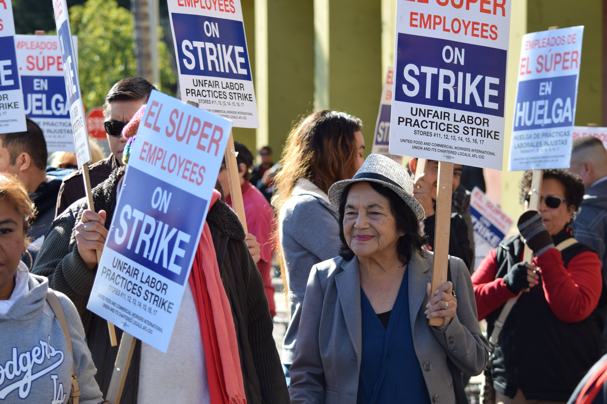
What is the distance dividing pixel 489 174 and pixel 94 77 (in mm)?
21620

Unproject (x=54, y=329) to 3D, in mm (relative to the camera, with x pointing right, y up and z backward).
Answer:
(-785, -403, -2432)

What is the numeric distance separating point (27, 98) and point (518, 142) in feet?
13.6

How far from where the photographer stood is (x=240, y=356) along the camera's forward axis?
2.85 meters

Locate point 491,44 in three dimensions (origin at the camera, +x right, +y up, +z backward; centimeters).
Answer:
(84, 71, -349)

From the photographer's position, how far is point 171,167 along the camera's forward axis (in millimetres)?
2366

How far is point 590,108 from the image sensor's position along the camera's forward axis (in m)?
8.87

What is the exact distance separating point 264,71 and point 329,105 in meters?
3.55

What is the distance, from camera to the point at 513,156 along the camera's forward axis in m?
5.01

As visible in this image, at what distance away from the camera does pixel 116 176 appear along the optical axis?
2.81 metres

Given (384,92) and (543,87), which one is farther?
(384,92)

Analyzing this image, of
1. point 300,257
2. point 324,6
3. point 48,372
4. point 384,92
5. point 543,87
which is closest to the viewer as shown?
point 48,372

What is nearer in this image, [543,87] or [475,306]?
[475,306]

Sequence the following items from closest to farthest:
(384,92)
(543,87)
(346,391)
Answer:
(346,391), (543,87), (384,92)

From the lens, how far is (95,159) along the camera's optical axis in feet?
20.9

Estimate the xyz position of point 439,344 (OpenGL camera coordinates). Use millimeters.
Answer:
(537, -564, -3058)

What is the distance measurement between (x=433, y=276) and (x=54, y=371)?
1499 mm

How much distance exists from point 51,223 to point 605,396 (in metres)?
2.47

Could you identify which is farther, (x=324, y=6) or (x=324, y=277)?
(x=324, y=6)

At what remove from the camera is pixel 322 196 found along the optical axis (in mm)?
3863

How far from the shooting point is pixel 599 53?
29.1 ft

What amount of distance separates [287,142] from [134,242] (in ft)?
8.15

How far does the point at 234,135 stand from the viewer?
19994 millimetres
